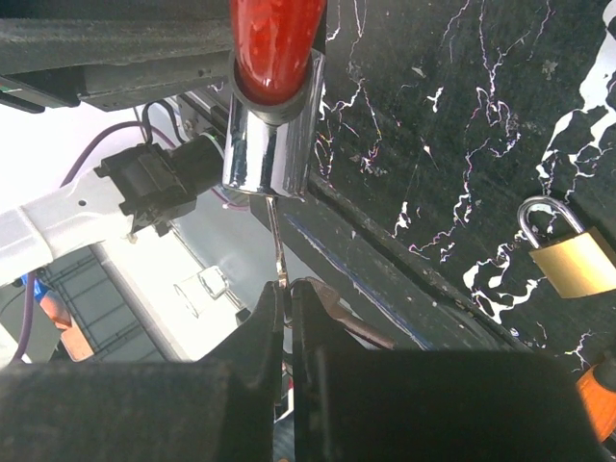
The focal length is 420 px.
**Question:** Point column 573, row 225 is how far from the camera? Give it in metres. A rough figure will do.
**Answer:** Around 0.21 m

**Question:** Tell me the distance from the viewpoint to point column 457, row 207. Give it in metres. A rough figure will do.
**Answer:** Around 0.27 m

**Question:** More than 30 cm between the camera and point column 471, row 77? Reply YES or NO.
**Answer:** NO

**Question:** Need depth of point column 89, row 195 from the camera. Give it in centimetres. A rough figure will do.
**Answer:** Around 40 cm

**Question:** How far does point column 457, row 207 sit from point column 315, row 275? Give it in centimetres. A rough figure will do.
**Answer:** Around 26 cm

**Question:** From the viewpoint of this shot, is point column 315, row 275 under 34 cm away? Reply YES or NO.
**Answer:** NO

